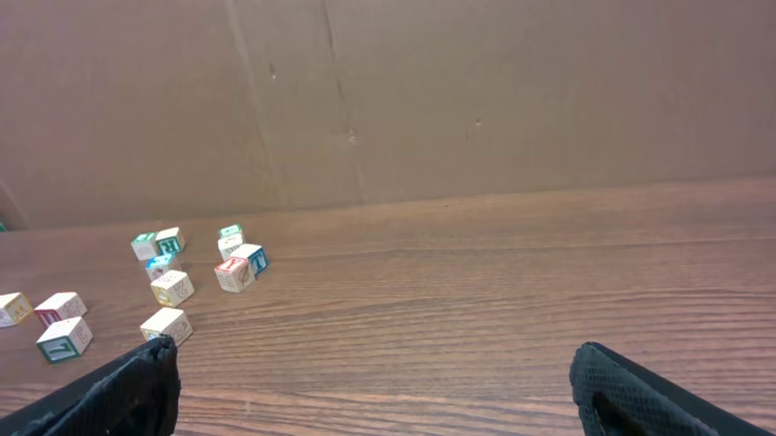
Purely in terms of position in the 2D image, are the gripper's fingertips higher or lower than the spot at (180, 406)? Higher
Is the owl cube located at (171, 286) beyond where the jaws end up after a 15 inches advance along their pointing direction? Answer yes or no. No
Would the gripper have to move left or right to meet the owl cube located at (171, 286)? left
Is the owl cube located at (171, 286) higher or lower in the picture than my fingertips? Higher
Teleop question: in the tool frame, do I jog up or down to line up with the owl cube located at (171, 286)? Down
